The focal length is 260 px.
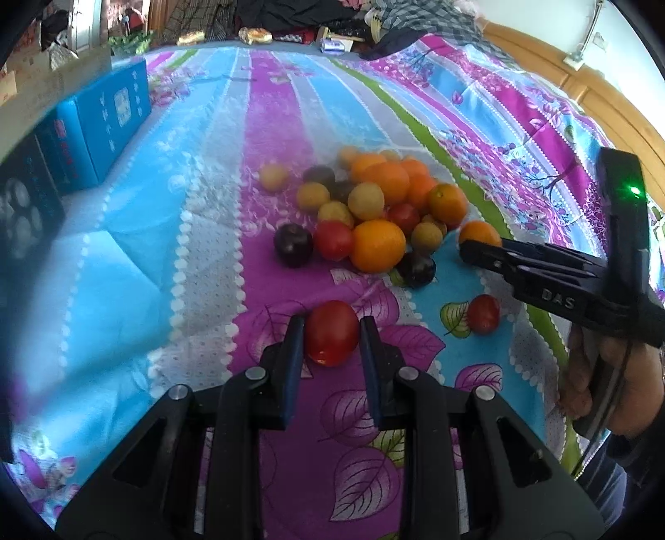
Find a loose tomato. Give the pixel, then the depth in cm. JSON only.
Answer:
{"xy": [483, 314], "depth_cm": 14.5}

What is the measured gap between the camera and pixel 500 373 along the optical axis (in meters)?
0.131

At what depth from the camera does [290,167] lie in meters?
0.217

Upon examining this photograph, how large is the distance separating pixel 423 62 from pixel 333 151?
0.735 meters

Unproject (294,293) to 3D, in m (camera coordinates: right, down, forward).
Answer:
(-0.020, 0.017, 0.145)

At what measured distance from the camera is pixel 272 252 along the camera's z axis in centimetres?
15.8

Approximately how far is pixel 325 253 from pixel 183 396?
0.107m

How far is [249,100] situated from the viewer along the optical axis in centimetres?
29.0

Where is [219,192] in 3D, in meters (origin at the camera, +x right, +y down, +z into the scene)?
(-0.081, -0.053, 0.173)

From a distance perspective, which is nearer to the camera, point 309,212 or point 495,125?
point 309,212

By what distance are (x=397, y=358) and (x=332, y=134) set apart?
0.892 ft

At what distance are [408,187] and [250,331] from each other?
0.152 m

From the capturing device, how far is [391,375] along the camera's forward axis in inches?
3.08

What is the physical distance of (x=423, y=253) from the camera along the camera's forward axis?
17.1 centimetres

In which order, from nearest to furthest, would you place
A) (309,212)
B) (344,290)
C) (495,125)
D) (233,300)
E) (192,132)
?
(233,300) → (344,290) → (309,212) → (192,132) → (495,125)

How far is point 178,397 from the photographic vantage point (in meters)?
0.061

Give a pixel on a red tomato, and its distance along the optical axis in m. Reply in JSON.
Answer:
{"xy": [331, 332], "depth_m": 0.110}

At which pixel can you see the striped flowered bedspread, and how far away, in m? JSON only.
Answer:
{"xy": [216, 208], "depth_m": 0.163}

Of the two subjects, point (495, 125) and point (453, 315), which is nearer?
point (453, 315)

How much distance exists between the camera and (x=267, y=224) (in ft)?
0.552
